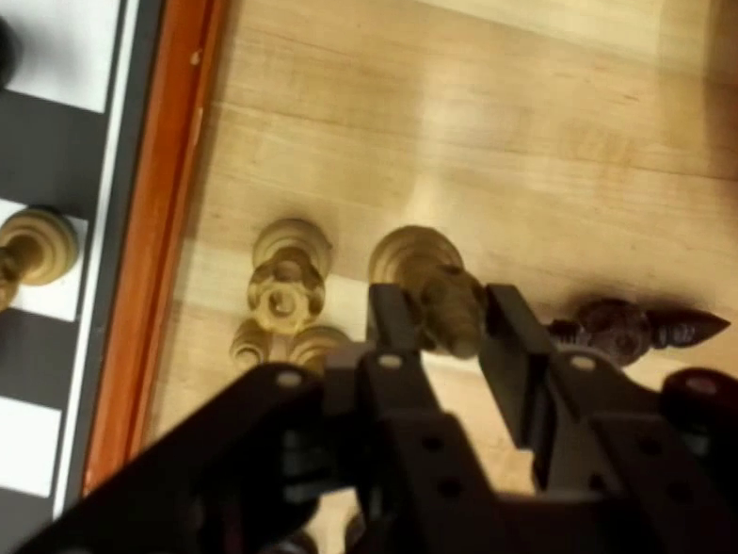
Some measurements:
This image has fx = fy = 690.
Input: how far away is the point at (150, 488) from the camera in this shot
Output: about 91 millimetres
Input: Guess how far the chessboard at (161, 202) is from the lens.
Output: about 243 millimetres
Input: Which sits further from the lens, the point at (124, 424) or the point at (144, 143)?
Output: the point at (124, 424)
